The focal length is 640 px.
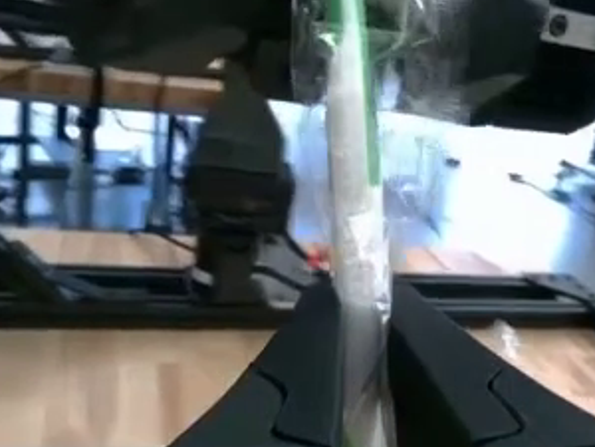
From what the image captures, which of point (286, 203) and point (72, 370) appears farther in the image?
point (286, 203)

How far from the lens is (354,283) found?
0.096m

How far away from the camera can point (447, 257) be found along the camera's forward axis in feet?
2.317

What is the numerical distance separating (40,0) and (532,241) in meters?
3.201

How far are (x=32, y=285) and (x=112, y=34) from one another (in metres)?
0.369

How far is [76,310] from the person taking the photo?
19.48 inches

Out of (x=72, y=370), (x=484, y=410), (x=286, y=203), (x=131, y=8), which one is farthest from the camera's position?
(x=286, y=203)

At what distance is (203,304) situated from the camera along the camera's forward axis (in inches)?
20.71

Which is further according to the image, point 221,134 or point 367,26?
point 221,134

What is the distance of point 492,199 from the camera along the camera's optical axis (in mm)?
3628

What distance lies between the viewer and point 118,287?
541 millimetres

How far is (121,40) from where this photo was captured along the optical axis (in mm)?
158

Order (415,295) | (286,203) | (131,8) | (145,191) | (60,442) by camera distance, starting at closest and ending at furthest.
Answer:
1. (415,295)
2. (131,8)
3. (60,442)
4. (286,203)
5. (145,191)

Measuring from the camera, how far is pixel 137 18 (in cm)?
15.5

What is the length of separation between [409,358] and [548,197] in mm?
4035

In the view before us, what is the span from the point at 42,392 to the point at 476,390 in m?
0.413

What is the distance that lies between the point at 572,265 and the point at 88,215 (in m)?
2.093

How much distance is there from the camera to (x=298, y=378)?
0.237 ft

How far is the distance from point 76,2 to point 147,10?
1.8 cm

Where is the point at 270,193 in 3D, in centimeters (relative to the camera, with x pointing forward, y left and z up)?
(49.4, 2.0, 2.3)

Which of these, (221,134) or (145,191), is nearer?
(221,134)

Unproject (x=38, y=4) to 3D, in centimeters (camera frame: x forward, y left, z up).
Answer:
(15.9, 6.4, 5.4)

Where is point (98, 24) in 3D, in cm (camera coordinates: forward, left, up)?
(15.7, 4.9, 4.9)
